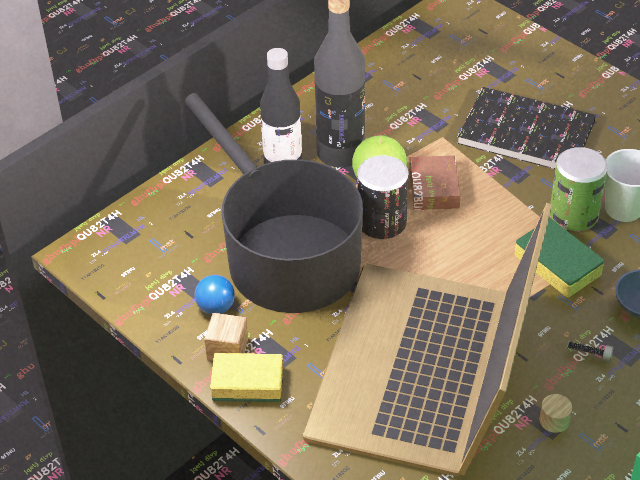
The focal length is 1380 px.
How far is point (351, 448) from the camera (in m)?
1.80
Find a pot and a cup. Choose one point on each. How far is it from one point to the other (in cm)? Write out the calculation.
Pot: pixel (288, 227), depth ~ 207.9 cm
Cup: pixel (623, 185), depth ~ 201.2 cm
Offset in the image plane ~ 49.3 cm
Depth offset = 207.9 - 201.2 = 6.7 cm
Distance = sqrt(offset in the image plane**2 + depth offset**2) = sqrt(49.3**2 + 6.7**2) = 49.8 cm
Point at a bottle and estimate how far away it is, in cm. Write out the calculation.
Location: (339, 90)
Edge pixels: (315, 83), (364, 83)
Span in the image = 364 - 315 = 49 px
Actual span ~ 7.3 cm
Depth = focal length * actual span / span in the image = 1380 * 7.3 / 49 = 205.6 cm
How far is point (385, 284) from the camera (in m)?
1.99
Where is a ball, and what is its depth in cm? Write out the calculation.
Location: (214, 294)
Edge pixels: (195, 295), (234, 295)
Span in the image = 234 - 195 = 39 px
Actual span ~ 5.5 cm
Depth = focal length * actual span / span in the image = 1380 * 5.5 / 39 = 194.6 cm
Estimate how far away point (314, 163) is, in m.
2.02
